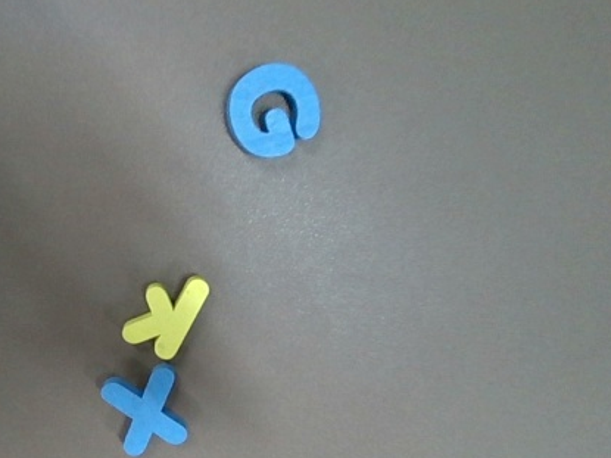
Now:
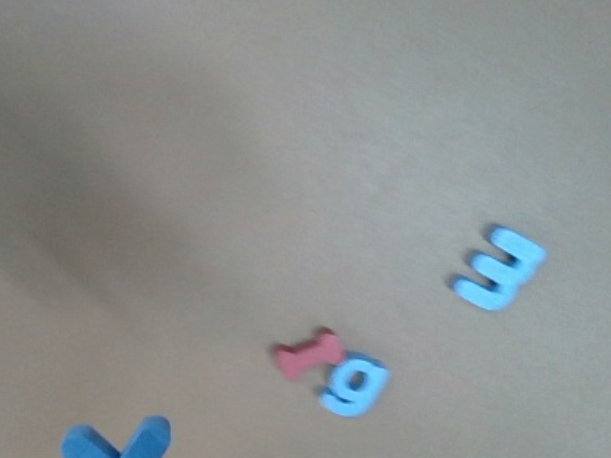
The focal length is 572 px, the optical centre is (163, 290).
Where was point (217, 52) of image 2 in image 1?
out of view
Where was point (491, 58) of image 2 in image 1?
out of view
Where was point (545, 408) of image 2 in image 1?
[107, 139]
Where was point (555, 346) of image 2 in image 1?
[107, 41]
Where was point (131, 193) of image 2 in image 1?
out of view
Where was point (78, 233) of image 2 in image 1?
out of view
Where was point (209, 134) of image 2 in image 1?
out of view
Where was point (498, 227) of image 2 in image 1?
out of view
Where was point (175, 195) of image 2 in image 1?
out of view
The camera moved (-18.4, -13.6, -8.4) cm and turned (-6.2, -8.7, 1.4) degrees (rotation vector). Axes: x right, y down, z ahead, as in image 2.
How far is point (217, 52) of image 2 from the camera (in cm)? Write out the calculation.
Same point in image 1: out of view, so can't triangulate
Estimated depth: about 25.6 cm
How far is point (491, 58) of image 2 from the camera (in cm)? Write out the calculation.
Same point in image 1: out of view, so can't triangulate
Estimated depth: about 24.3 cm
